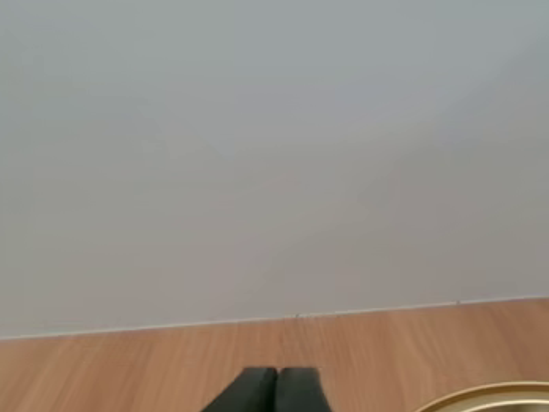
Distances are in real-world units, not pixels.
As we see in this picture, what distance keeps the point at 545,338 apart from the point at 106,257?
35.1 cm

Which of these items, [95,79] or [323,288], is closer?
[95,79]

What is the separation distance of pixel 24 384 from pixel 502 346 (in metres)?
0.361

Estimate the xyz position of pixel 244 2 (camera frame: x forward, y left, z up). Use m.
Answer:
(0.423, 0.019, 0.136)

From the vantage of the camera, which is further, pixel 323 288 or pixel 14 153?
pixel 323 288

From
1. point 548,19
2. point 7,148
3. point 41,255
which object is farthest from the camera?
point 41,255

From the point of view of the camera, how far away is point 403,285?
19.83 inches

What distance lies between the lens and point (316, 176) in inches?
18.55

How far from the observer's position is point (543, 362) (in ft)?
1.387

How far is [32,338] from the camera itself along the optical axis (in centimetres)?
53.2

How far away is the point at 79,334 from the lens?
53.2 centimetres

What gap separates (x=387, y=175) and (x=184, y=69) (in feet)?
0.547

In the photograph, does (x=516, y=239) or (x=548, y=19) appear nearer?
(x=548, y=19)

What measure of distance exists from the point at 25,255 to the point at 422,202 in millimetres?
316

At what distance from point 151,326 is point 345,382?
0.603 ft

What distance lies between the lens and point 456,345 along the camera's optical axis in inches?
17.89

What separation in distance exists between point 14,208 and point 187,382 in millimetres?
189

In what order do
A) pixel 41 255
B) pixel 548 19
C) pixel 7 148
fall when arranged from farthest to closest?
pixel 41 255 → pixel 7 148 → pixel 548 19

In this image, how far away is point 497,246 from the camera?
0.486m

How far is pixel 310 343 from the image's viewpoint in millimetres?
480

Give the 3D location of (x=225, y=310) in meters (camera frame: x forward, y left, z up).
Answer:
(0.520, 0.040, -0.089)

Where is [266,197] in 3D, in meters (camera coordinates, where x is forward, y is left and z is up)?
(0.480, 0.005, 0.006)

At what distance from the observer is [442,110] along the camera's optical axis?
446mm
